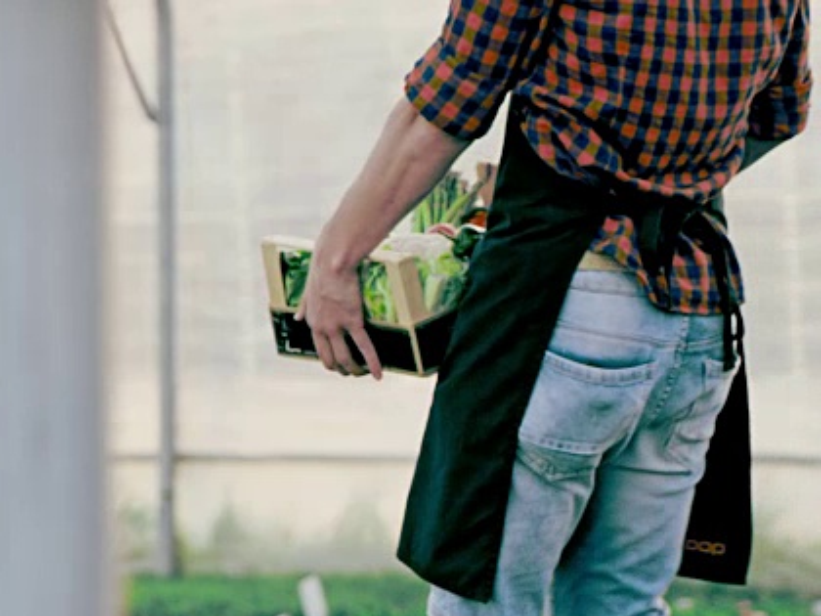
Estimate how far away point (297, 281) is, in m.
6.10
